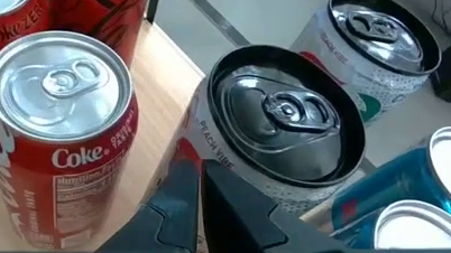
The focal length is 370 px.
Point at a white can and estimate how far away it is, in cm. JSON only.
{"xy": [365, 39], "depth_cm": 15.5}
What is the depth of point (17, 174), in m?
0.137
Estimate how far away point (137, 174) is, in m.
0.263
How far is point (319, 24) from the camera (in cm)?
16.2
